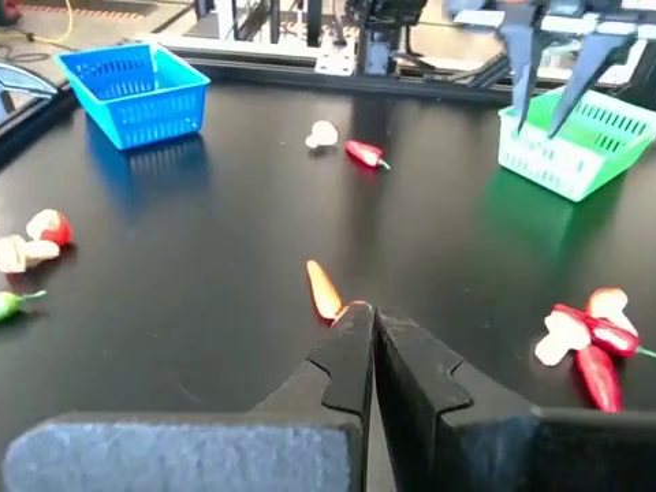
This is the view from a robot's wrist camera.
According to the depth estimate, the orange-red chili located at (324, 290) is 29.1 centimetres from the camera.
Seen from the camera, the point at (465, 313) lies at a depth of 29.7 centimetres.
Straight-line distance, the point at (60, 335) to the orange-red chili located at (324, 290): 16.2 centimetres.
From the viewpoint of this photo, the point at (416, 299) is 30.5 centimetres away.
